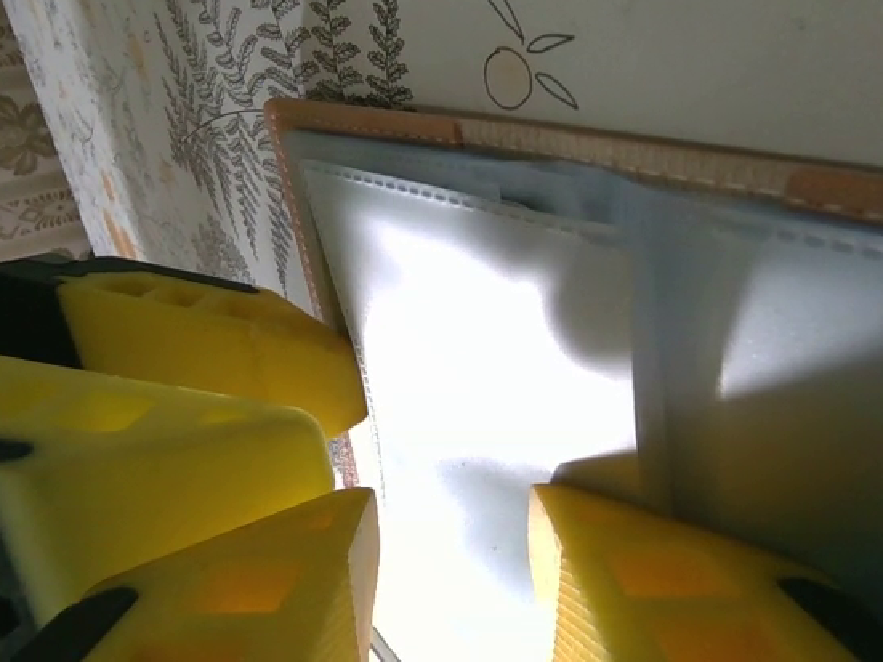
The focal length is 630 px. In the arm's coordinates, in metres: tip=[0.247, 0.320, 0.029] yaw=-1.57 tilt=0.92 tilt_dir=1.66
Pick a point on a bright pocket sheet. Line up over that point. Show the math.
Bright pocket sheet: pixel (476, 374)
Where the gripper would land: (519, 474)
Offset right in the image ≈ -0.009 m
Offset up in the image ≈ 0.015 m
Image right, in the arm's axes = (cos(yaw), sin(yaw)) = (cos(-1.57), sin(-1.57)) = (0.001, -1.000)
Image up, in the arm's axes = (-sin(yaw), cos(yaw)) = (1.000, 0.001)
Move = offset right × image right + offset up × image up = -0.009 × (0.001, -1.000) + 0.015 × (1.000, 0.001) = (0.015, 0.009) m
Goal = tip + move = (0.247, 0.320) + (0.015, 0.009) = (0.262, 0.329) m
Length of the move = √(0.015² + 0.009²) = 0.017 m
Lined up before the move (within 0.02 m)? 0.017 < 0.02, so yes
